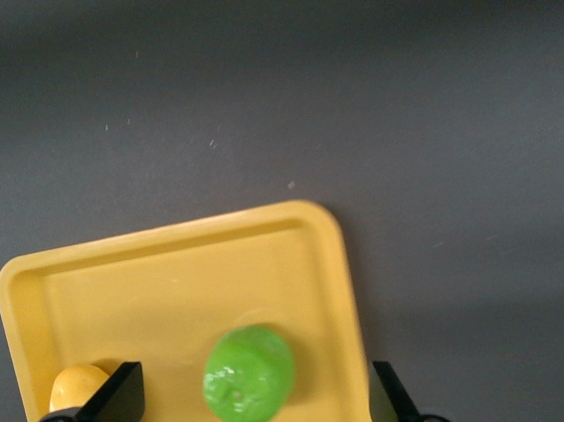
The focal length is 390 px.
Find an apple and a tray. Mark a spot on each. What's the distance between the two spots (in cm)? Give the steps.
Apple: at (251, 377), depth: about 27.7 cm
Tray: at (173, 288), depth: about 35.2 cm
Difference in the image plane: about 9.3 cm
Depth difference = 35.2 - 27.7 = 7.5 cm
Total distance = sqrt(difference in the image plane^2 + depth difference^2) = sqrt(9.3^2 + 7.5^2) = 11.9 cm
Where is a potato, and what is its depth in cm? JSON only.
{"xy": [78, 386], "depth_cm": 31.8}
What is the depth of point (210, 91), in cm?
32.8
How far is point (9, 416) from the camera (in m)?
0.391
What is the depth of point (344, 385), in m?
0.328
